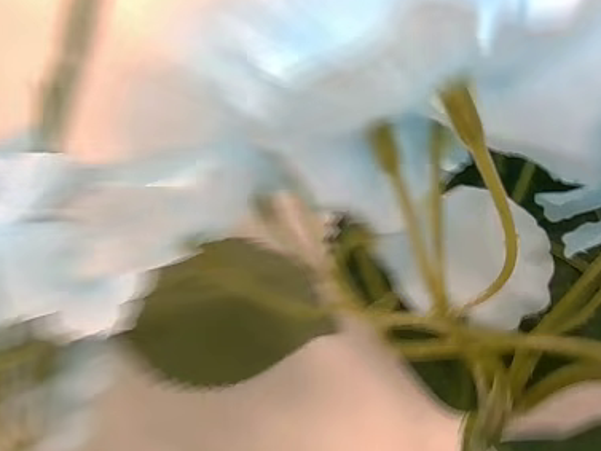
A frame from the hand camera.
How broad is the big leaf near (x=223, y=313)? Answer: 4.5 centimeters
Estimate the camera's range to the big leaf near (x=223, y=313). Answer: 20.9 centimeters
